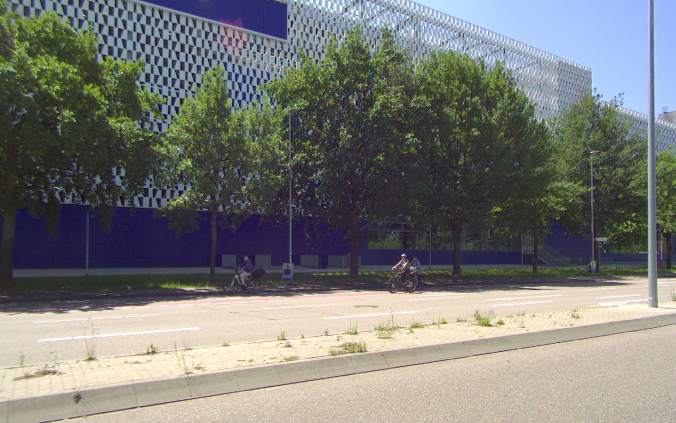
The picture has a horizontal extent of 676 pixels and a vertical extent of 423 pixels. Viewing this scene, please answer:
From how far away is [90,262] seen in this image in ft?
113

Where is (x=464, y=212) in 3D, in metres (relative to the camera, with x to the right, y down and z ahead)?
(8.94, 0.14, 33.83)

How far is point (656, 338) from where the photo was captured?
26.4 ft

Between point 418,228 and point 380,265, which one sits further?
point 380,265

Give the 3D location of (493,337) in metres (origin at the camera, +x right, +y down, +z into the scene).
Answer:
(2.30, 1.80, 6.98)

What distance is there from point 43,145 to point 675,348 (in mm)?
21067

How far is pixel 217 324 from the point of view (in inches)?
367

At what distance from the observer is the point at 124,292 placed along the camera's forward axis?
19427mm

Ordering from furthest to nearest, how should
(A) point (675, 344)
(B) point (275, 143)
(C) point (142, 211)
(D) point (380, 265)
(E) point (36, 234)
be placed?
(D) point (380, 265)
(C) point (142, 211)
(E) point (36, 234)
(B) point (275, 143)
(A) point (675, 344)

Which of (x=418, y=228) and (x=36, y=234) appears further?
(x=418, y=228)

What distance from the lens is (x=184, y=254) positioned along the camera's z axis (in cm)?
3859

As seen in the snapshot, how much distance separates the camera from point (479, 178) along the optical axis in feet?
111

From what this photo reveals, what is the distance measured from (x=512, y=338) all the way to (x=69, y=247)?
35.0m

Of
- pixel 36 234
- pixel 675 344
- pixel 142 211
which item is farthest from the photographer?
pixel 142 211

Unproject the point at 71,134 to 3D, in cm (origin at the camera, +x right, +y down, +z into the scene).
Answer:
(-1019, -285, 1724)

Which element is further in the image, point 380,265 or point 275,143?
point 380,265

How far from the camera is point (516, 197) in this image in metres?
35.5

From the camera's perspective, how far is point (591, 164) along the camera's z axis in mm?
47755

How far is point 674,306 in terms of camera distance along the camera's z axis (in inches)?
434

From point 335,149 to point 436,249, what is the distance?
32.3 meters

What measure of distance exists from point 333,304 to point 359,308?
128 centimetres

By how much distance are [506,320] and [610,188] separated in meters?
43.9

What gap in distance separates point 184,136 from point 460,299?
50.0 feet
